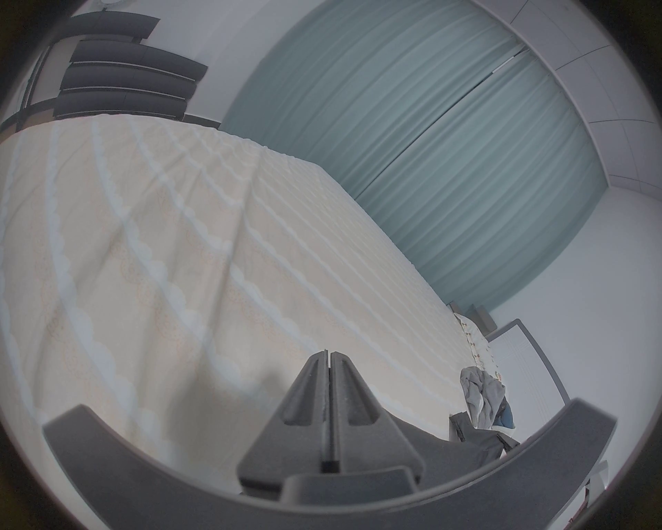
Query: Is pixel <270, 384> or pixel <302, 250> the nearer one?
Result: Pixel <270, 384>
Query: How far from the camera would you say pixel <218, 141> is? Round it.
Result: 35 cm
Query: Camera distance of pixel <290, 304>? Round it.
Result: 21 cm
Query: please estimate depth for pixel <268, 227>
Round it.
Result: 28 cm
